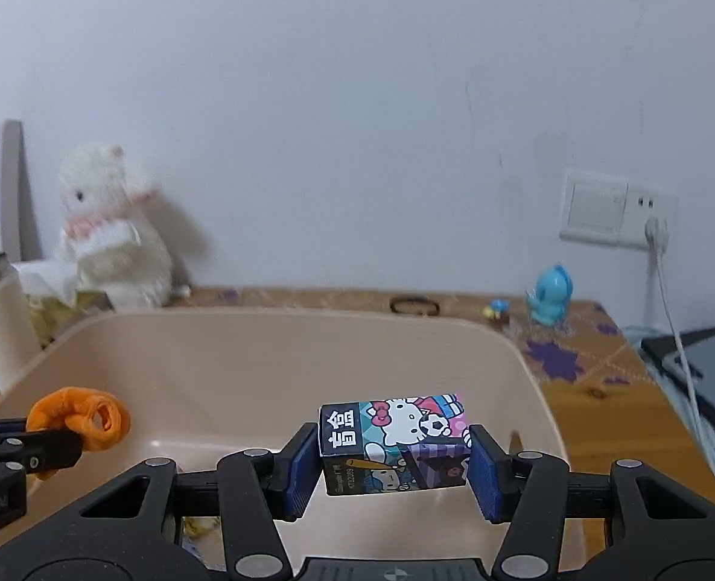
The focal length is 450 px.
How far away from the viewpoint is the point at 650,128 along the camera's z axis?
0.463 m

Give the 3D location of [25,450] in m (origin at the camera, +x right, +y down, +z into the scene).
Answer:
(-0.147, 0.064, 0.147)

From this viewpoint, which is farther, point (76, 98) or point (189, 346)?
point (76, 98)

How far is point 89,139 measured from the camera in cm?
53.0

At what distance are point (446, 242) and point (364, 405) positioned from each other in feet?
1.487

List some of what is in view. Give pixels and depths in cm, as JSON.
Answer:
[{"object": "cloth", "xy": [80, 418], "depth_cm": 18.0}, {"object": "box", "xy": [394, 447], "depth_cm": 11.7}, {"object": "blue toy", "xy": [549, 294], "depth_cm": 49.2}, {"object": "bin", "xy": [289, 342], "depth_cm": 28.4}]

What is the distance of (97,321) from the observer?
0.907 feet

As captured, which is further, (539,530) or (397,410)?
(397,410)

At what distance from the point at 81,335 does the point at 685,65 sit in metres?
0.710

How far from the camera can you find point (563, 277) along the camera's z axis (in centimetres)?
48.3

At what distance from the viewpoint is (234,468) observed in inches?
3.51

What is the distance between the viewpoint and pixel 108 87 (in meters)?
0.498

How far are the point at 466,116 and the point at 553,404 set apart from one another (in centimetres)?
33.7

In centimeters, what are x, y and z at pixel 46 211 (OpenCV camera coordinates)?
(-49.3, -13.5, 58.0)

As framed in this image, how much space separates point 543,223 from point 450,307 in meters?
0.165

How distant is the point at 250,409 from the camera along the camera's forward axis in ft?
0.996

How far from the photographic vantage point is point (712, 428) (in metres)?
0.391

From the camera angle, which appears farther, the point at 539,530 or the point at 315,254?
the point at 315,254
